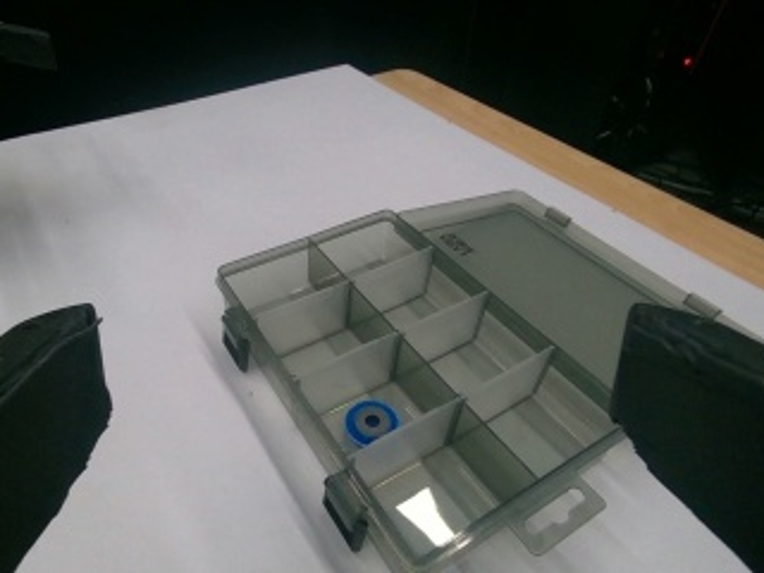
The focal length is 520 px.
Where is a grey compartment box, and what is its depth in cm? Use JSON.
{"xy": [428, 292], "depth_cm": 35.4}
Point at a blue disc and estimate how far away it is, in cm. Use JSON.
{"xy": [371, 416], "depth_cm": 27.6}
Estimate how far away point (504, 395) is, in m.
0.268
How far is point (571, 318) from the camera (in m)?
0.329
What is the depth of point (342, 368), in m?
0.268
